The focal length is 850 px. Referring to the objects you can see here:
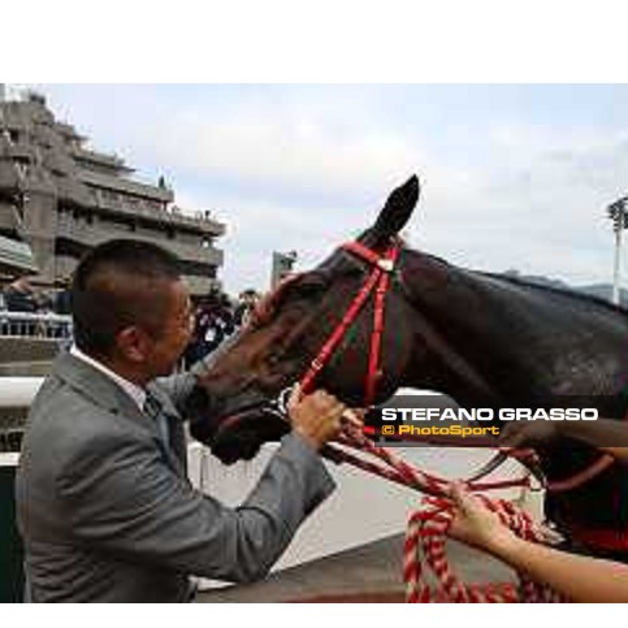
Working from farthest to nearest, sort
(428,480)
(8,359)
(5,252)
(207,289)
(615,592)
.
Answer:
1. (5,252)
2. (8,359)
3. (207,289)
4. (428,480)
5. (615,592)

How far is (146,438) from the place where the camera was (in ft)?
4.99

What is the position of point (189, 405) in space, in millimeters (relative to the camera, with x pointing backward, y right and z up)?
(-2105, -309, -226)

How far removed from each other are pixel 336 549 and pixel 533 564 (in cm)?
300

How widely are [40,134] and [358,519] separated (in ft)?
8.55

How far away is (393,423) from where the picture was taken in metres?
2.20

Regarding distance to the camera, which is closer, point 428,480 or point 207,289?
point 428,480

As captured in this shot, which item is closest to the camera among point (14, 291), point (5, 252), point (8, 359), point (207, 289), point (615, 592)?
point (615, 592)

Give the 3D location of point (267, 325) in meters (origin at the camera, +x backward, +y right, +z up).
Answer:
(-2.09, -0.11, -0.03)

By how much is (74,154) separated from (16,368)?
1.12 meters

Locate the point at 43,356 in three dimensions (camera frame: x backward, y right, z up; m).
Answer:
(-3.61, -1.15, -0.18)

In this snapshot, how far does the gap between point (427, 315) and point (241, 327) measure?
0.47m

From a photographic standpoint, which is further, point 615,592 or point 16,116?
point 16,116

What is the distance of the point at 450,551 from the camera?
496 centimetres

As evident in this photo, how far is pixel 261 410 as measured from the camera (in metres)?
2.05

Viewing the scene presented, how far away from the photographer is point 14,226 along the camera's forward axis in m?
3.20

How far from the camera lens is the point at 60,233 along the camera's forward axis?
268 centimetres

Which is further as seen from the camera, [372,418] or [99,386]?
[372,418]

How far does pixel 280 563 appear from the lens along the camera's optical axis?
4.09 meters

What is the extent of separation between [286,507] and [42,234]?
7.10 ft

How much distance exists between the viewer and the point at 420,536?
1.97m

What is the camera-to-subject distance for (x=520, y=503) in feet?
11.6

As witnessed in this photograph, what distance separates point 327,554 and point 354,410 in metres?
2.45
